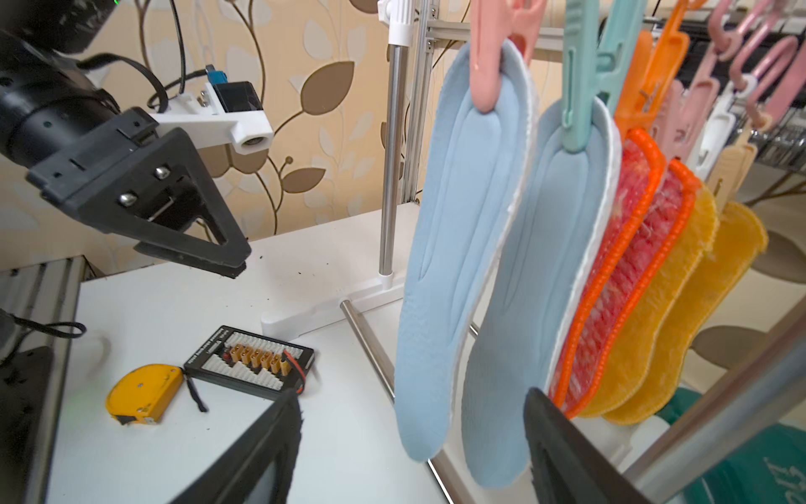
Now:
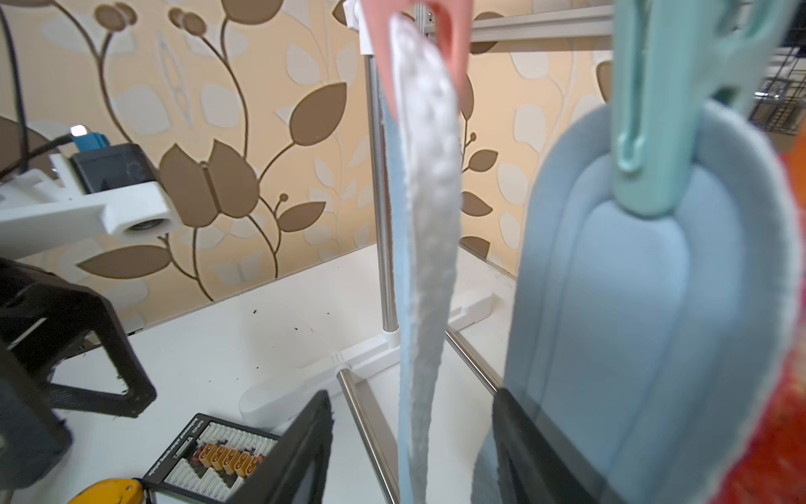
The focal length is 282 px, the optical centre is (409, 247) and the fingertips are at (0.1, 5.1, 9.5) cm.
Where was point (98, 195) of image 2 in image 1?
[233, 114]
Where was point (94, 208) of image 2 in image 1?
[230, 123]
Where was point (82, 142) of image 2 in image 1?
[214, 76]
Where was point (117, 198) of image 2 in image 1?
[244, 118]
